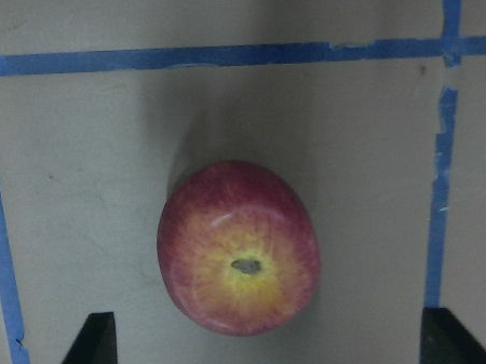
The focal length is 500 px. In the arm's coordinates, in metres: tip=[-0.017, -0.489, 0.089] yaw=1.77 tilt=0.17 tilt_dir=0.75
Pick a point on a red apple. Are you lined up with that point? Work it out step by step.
Red apple: at (239, 246)
Spot straight below the gripper: (245, 245)
Error right in the picture ≈ -0.003 m
Error up in the picture ≈ 0.000 m
Picture right, in the arm's axes = (cos(yaw), sin(yaw)) = (cos(1.77), sin(1.77)) = (-0.198, 0.980)
Picture up, in the arm's axes = (-sin(yaw), cos(yaw)) = (-0.980, -0.198)
Move = error right × picture right + error up × picture up = -0.003 × (-0.198, 0.980) + 0.000 × (-0.980, -0.198) = (0.001, -0.003) m
Target = tip + move = (-0.017, -0.489) + (0.001, -0.003) = (-0.016, -0.492) m
Length of the move = √(0.001² + (-0.003)²) = 0.003 m
Lined up (within 0.02 m)? 0.003 < 0.02, so yes
